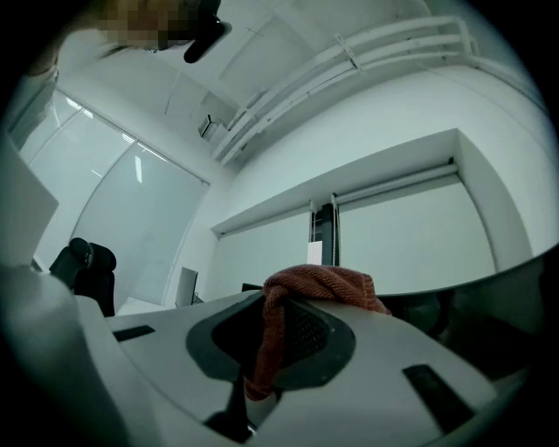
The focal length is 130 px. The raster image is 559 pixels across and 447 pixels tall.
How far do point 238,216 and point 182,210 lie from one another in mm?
786

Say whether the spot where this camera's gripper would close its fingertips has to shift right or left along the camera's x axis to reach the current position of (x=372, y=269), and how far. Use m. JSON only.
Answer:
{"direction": "right", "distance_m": 0.413}

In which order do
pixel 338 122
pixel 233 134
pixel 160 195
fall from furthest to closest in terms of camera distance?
pixel 233 134 → pixel 160 195 → pixel 338 122

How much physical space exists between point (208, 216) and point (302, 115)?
1.735 m

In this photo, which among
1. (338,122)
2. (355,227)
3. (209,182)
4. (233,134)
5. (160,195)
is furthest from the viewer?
(209,182)

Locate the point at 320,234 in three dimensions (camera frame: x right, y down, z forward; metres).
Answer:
(0.259, 0.052, 0.781)

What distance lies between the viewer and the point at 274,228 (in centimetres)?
96.2

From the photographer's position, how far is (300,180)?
73.1 centimetres

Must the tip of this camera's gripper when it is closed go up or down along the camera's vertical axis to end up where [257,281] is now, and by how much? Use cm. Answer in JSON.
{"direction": "down", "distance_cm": 32.0}

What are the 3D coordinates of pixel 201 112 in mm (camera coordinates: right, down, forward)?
(-1218, -1820, 1542)

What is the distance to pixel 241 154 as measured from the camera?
2.091 meters

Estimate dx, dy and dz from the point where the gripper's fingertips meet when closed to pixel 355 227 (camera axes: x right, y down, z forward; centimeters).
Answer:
(39.8, -4.5, 50.5)

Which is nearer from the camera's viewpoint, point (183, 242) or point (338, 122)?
point (338, 122)

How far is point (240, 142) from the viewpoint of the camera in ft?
5.006

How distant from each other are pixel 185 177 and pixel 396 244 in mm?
2064

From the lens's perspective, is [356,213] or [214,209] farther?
[214,209]

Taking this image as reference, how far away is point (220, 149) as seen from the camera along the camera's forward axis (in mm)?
1655

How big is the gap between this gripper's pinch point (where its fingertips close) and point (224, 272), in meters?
1.236

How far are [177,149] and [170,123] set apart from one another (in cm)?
47.5

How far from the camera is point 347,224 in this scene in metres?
0.647

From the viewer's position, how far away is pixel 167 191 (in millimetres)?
1238

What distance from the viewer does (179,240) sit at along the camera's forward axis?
126.8 centimetres

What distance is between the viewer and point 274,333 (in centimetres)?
9.3

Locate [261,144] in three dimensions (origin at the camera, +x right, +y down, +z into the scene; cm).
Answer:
(-25.2, -128.3, 187.9)

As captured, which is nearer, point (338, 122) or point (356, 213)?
point (356, 213)

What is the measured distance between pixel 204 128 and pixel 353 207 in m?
2.196

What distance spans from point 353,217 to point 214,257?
4.845 ft
